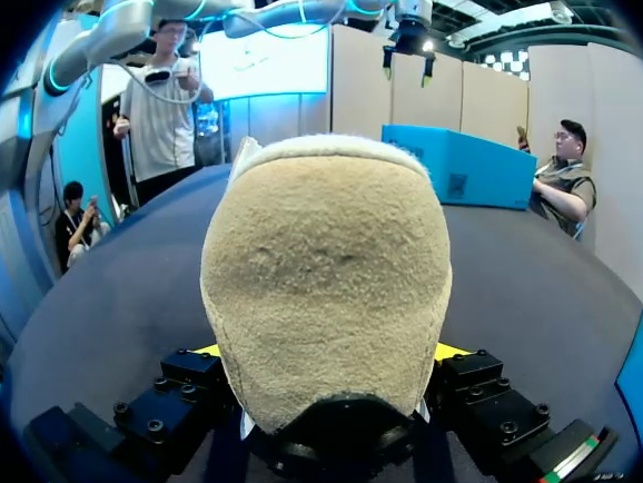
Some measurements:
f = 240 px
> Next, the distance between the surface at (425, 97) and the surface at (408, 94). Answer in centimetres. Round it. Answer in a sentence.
The Euclidean distance from the surface at (425, 97) to the surface at (408, 94) measures 19 centimetres.
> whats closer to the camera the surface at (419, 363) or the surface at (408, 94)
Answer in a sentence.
In the comparison between the surface at (419, 363) and the surface at (408, 94), the closer to the camera is the surface at (419, 363).
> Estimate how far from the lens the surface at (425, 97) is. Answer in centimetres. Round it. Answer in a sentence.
The camera sees the surface at (425, 97) at a depth of 186 centimetres.
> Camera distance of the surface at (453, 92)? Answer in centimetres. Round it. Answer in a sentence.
From the viewpoint of this photo, the surface at (453, 92) is 181 centimetres away.
